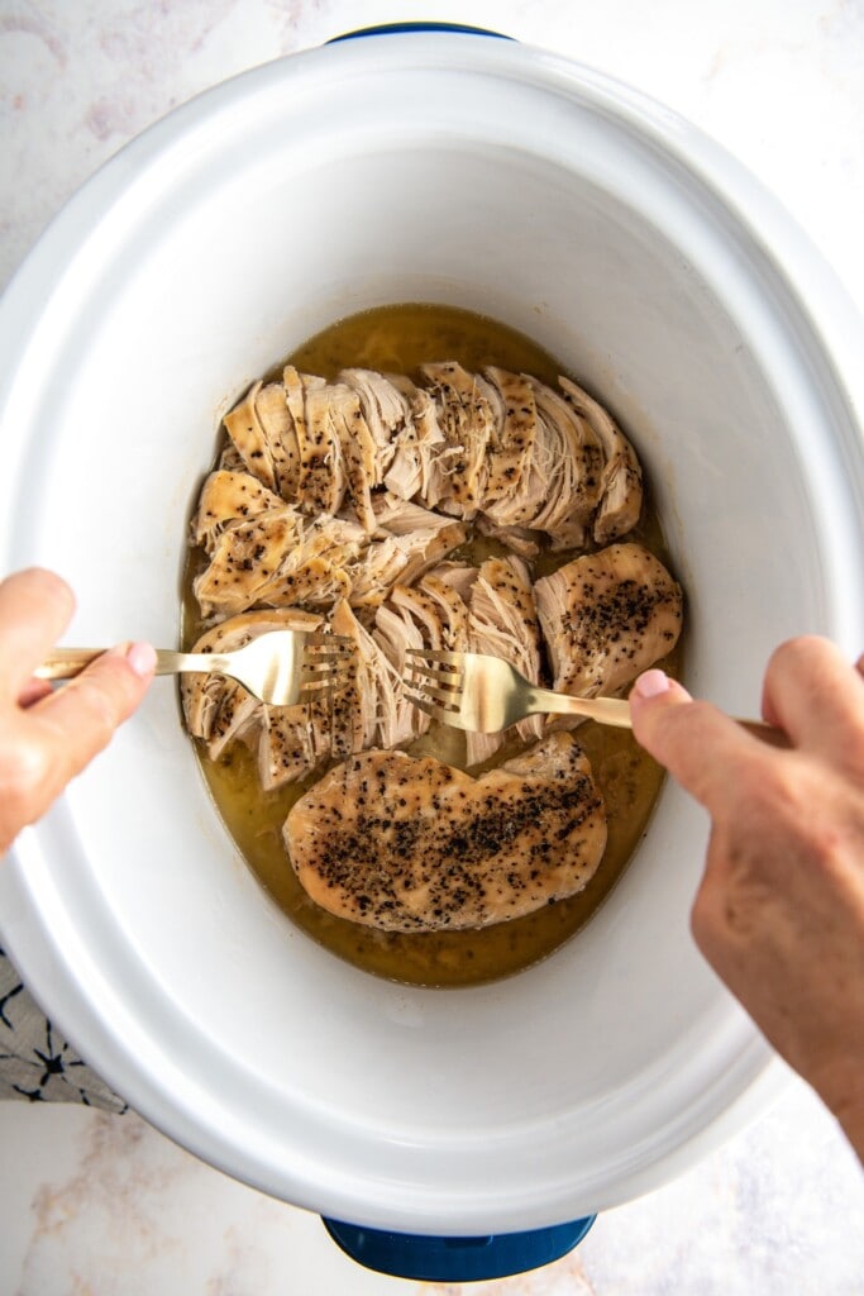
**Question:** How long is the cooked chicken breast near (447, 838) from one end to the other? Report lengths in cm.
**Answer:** 11.4

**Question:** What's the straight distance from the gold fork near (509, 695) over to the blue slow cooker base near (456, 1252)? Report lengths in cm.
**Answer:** 18.5

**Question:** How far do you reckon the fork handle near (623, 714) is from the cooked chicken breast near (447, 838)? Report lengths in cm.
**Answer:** 11.1

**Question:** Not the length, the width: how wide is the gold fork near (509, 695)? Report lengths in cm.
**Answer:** 2.1

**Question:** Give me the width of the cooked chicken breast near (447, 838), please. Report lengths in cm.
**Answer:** 6.0

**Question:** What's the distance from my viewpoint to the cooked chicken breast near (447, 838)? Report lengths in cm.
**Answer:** 49.9

